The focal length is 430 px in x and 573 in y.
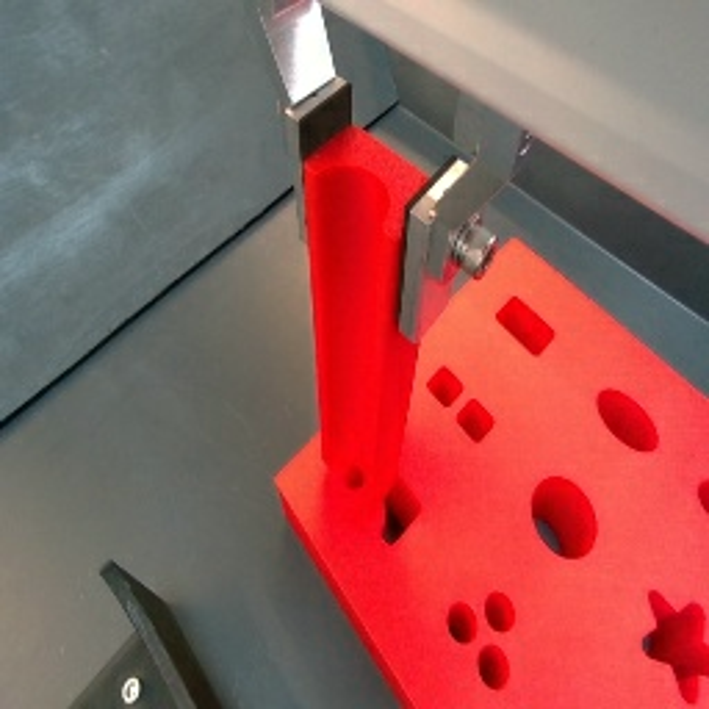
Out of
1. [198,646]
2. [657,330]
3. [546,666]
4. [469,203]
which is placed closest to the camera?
[469,203]

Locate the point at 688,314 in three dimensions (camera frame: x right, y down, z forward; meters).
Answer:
(0.283, -0.025, 0.354)

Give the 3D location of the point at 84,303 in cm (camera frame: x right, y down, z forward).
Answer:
(-21.1, -3.1, 34.4)

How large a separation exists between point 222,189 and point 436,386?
0.790ft

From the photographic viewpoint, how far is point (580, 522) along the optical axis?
0.250 metres

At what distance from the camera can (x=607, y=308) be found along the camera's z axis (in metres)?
0.359

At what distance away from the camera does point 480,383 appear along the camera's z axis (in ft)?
0.903

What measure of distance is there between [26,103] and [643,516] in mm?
472

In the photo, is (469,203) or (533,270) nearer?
(469,203)

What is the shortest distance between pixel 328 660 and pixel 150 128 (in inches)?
13.46

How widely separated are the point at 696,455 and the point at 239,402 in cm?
29.6

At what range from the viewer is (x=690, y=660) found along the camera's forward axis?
21.8 centimetres

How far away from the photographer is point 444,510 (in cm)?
24.0

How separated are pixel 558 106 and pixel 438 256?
42mm

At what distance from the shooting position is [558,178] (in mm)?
394

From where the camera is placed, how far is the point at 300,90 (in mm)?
118

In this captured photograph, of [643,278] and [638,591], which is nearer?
[638,591]

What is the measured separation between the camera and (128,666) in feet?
0.812

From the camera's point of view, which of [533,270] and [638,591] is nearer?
[638,591]

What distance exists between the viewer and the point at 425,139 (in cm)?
46.2

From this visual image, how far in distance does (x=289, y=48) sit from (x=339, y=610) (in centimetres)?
23.4

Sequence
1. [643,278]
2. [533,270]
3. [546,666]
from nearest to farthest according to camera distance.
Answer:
1. [546,666]
2. [533,270]
3. [643,278]

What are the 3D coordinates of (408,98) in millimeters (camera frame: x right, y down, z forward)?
(69, -213, 478)
